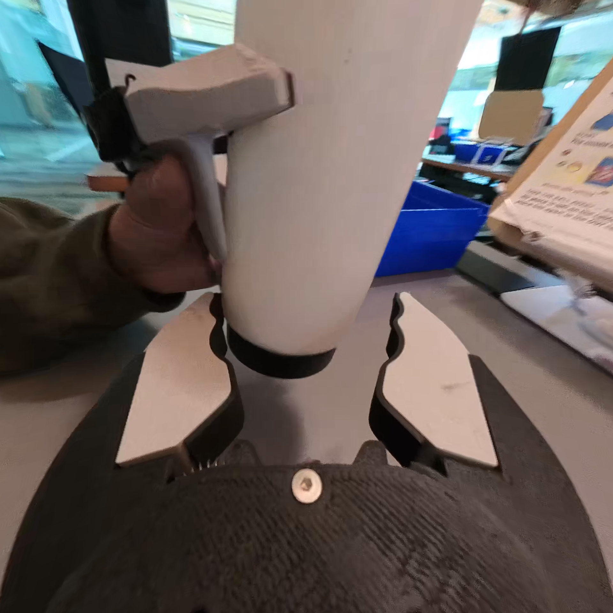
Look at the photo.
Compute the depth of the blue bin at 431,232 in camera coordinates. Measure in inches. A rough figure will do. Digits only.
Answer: 14
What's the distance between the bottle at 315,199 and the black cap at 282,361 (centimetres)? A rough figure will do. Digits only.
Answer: 7
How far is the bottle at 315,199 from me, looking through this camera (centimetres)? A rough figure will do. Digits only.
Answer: 8
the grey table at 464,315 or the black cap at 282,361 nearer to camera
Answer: black cap
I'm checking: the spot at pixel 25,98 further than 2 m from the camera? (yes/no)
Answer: yes
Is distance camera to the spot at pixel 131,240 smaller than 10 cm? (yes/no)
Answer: no
